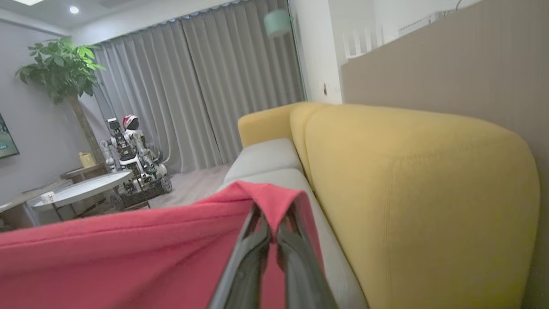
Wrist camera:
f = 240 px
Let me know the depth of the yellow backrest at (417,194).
Estimated at 40.8cm.

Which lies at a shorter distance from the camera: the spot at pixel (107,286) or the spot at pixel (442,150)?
The spot at pixel (107,286) is closest.

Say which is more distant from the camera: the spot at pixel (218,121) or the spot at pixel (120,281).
My answer is the spot at pixel (218,121).

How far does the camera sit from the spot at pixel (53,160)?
It's 265.3cm away.

